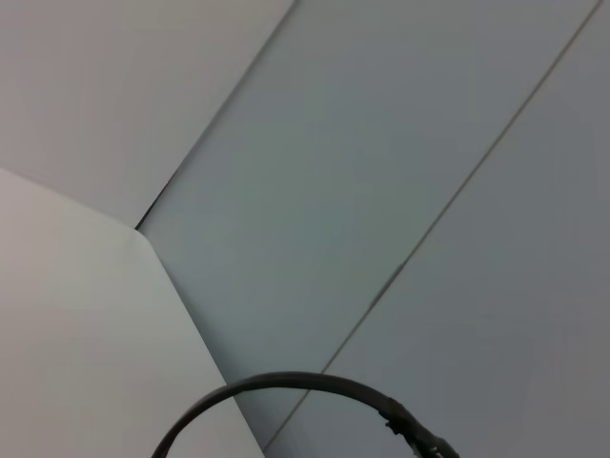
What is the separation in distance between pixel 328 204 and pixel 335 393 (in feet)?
0.621

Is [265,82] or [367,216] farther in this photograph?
[265,82]

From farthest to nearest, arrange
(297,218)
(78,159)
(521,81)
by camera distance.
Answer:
(78,159) → (297,218) → (521,81)

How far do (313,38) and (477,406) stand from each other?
46.7cm

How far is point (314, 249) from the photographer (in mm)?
583

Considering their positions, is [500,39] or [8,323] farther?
[500,39]

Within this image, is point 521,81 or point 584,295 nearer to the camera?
point 584,295

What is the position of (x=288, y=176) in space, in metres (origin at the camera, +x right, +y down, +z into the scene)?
(-0.026, -0.061, 0.644)

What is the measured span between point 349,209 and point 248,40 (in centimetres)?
30.3

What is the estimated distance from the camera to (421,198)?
520mm

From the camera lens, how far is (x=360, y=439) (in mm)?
474

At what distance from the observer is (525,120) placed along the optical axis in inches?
18.87

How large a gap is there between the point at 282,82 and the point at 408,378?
15.81 inches

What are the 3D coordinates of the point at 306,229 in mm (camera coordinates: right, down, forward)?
(-5, -1, 599)

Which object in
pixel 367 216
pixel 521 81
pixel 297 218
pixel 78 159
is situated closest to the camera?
pixel 521 81

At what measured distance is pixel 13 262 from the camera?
0.507 m

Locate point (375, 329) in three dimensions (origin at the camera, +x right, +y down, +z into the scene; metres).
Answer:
(0.056, 0.087, 0.505)

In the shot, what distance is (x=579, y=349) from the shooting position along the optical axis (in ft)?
1.265

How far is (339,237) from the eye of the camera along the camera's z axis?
56.7cm

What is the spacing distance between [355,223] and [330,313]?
0.295 feet

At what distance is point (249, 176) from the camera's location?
27.10 inches

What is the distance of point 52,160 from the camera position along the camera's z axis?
2.301 feet

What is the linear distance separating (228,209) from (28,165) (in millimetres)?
241
